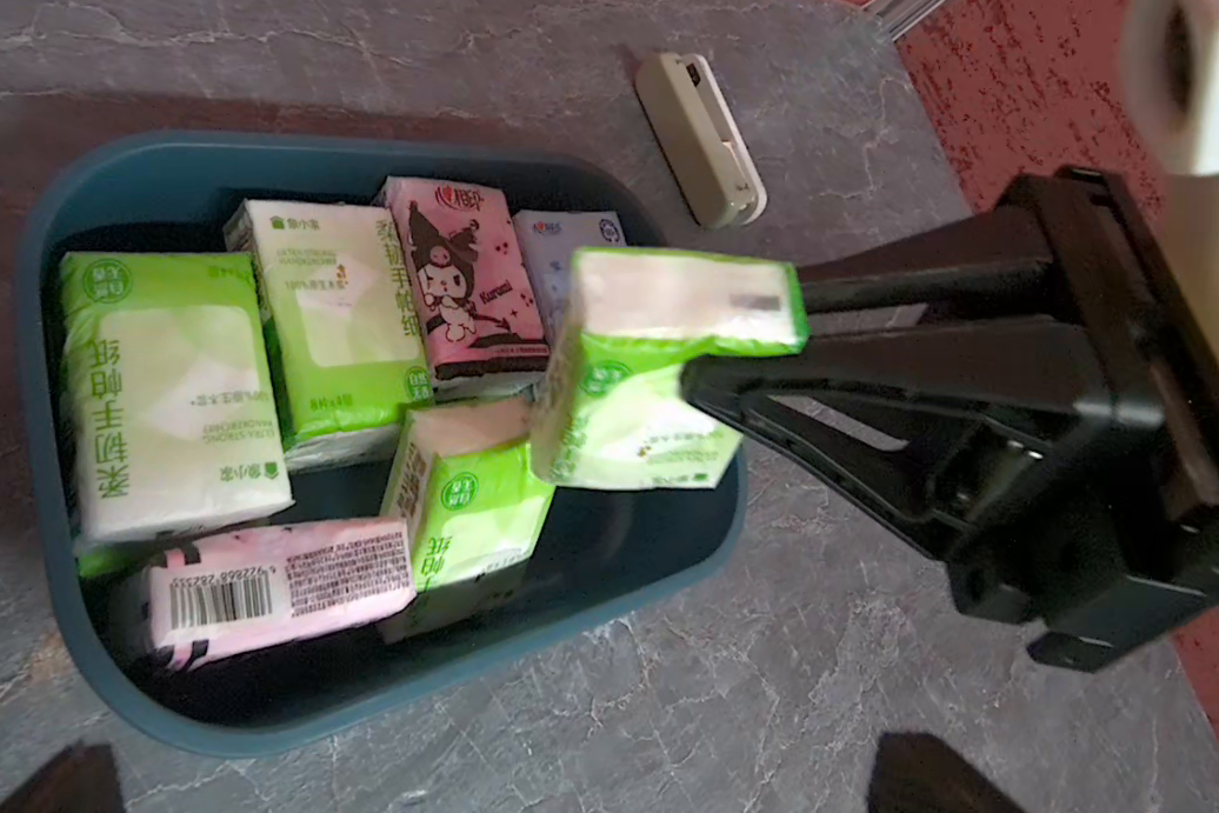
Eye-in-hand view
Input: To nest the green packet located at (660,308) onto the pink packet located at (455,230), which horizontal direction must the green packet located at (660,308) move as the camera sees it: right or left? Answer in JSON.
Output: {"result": "left"}
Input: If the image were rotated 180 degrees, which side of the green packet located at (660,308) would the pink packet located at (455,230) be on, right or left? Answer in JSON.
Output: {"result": "right"}
